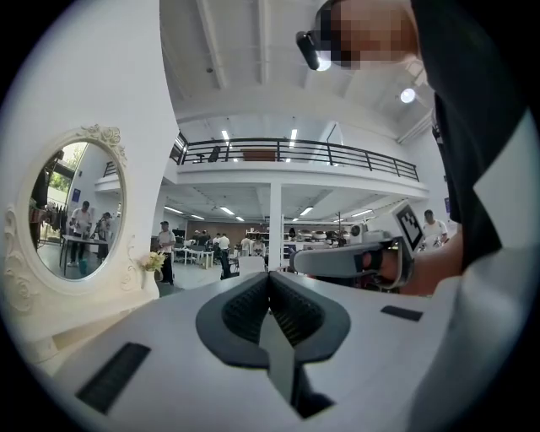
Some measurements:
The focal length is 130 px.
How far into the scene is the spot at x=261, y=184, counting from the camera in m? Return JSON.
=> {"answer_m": 2.56}
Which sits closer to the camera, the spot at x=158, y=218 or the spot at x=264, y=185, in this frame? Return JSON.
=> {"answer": "spot at x=264, y=185"}
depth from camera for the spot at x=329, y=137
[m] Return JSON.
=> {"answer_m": 3.76}
